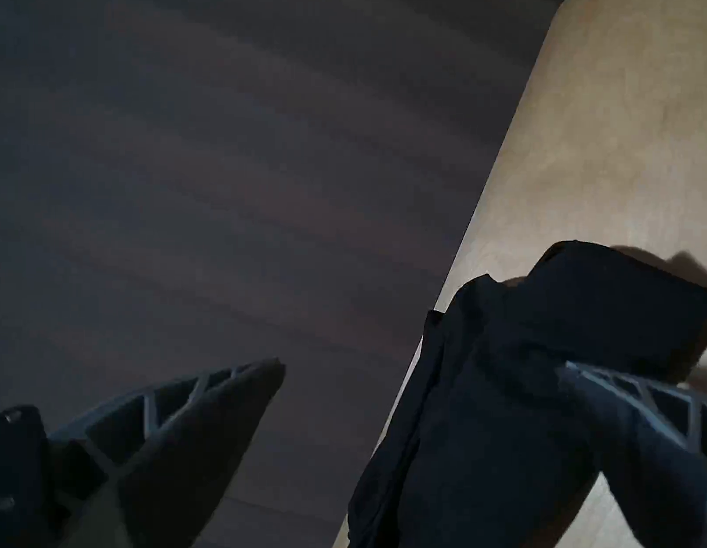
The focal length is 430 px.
camera distance difference the spot at pixel <575, 227> vs the spot at pixel <548, 387>: 0.056 meters
depth reading for the spot at pixel <698, 112>: 0.174 meters
true distance the spot at pixel <225, 20> to the spot at pixel <575, 227>: 0.859 meters
sensor-to-spot at pixel <70, 146> distance: 0.886 meters
the spot at pixel <4, 151> range from camera: 0.884 meters
nearer the camera, the spot at pixel <225, 20> or the spot at pixel <89, 513>: the spot at pixel <89, 513>
distance the spot at pixel <89, 513> to the spot at pixel <70, 146>: 1.048 meters
